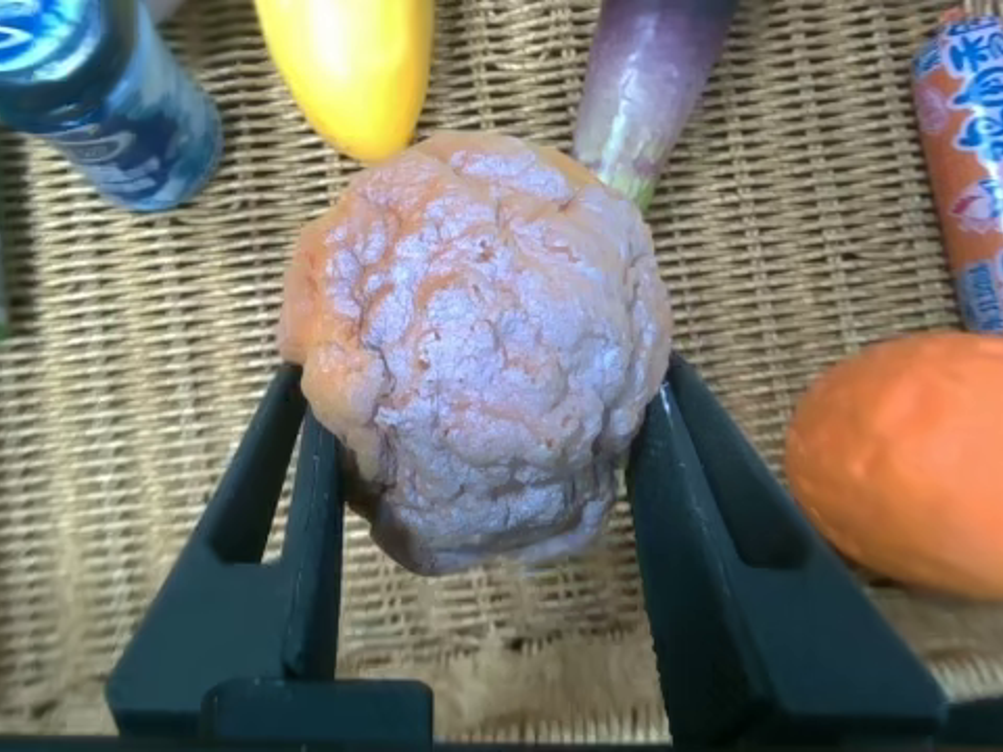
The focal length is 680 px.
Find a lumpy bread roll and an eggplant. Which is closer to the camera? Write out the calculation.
Lumpy bread roll: at (477, 343), depth ≈ 8.2 cm
Eggplant: at (655, 76), depth ≈ 20.2 cm
Comparison: 8.2 < 20.2
Closer: lumpy bread roll
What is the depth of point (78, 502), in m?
0.222
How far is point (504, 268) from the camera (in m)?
0.084
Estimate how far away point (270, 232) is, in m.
0.235
